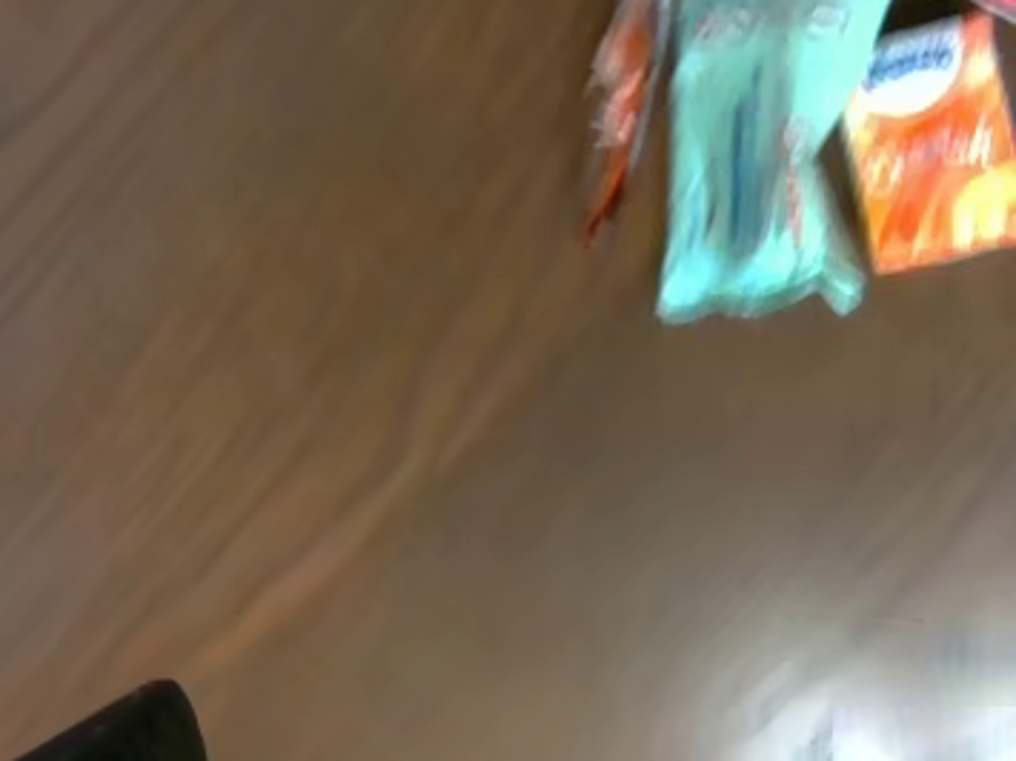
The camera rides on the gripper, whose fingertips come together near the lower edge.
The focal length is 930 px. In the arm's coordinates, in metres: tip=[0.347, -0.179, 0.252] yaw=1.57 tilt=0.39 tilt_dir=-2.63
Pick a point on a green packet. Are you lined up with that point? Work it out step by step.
Green packet: at (779, 7)
Spot straight below the gripper: (782, 421)
Error right in the picture ~ -0.001 m
Error up in the picture ~ 0.139 m
Picture right, in the arm's axes = (cos(yaw), sin(yaw)) = (cos(1.57), sin(1.57)) = (0.001, 1.000)
Picture up, in the arm's axes = (-sin(yaw), cos(yaw)) = (-1.000, 0.001)
Move = error right * picture right + error up * picture up = -0.001 * (0.001, 1.000) + 0.139 * (-1.000, 0.001) = (-0.139, -0.001) m
Target = tip + move = (0.347, -0.179) + (-0.139, -0.001) = (0.208, -0.180) m
Length of the move = sqrt((-0.139)**2 + (-0.001)**2) = 0.139 m
Lined up (within 0.02 m)? 0.139 >= 0.02, so no
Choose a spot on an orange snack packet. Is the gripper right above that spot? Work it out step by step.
Orange snack packet: at (931, 141)
Spot straight below the gripper: (782, 421)
Error right in the picture ~ 0.049 m
Error up in the picture ~ 0.099 m
Picture right, in the arm's axes = (cos(yaw), sin(yaw)) = (cos(1.57), sin(1.57)) = (0.001, 1.000)
Picture up, in the arm's axes = (-sin(yaw), cos(yaw)) = (-1.000, 0.001)
Move = error right * picture right + error up * picture up = 0.049 * (0.001, 1.000) + 0.099 * (-1.000, 0.001) = (-0.099, 0.049) m
Target = tip + move = (0.347, -0.179) + (-0.099, 0.049) = (0.248, -0.130) m
Length of the move = sqrt((-0.099)**2 + 0.049**2) = 0.110 m
Lined up (within 0.02 m)? 0.110 >= 0.02, so no
